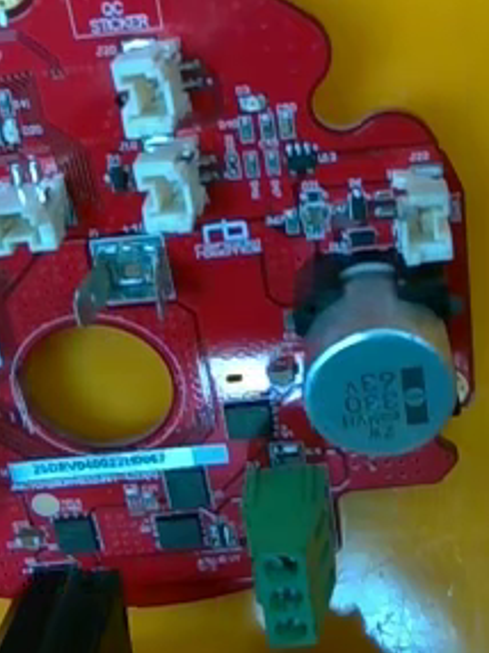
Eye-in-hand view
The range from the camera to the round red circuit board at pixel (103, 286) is 11 centimeters.
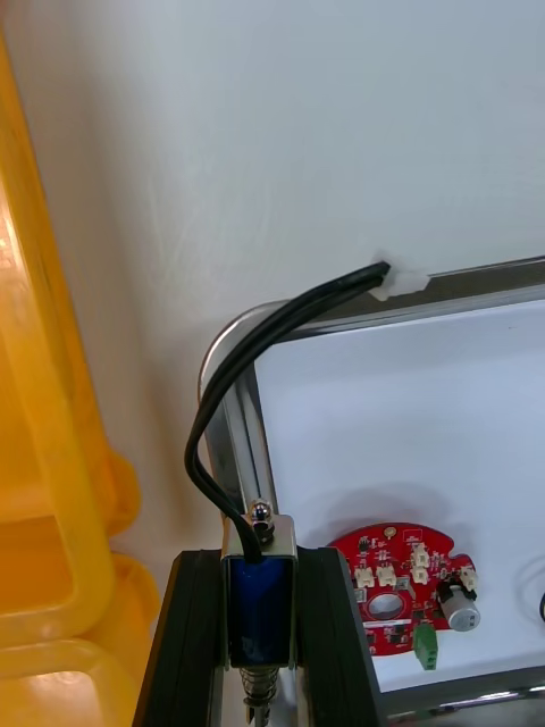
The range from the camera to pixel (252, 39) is 20 centimeters.
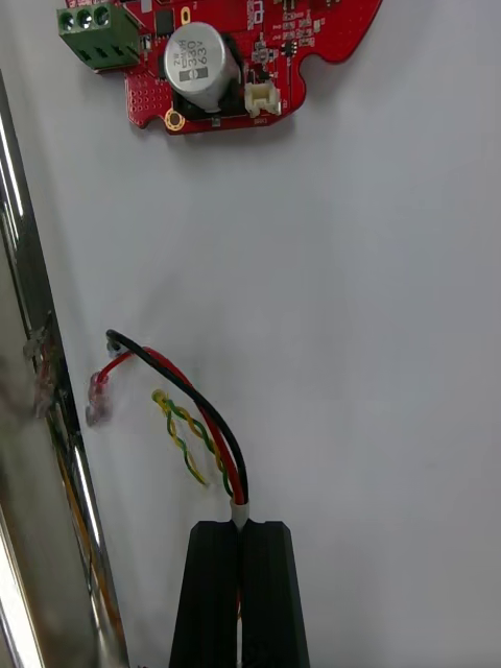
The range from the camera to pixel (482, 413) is 13 centimeters.
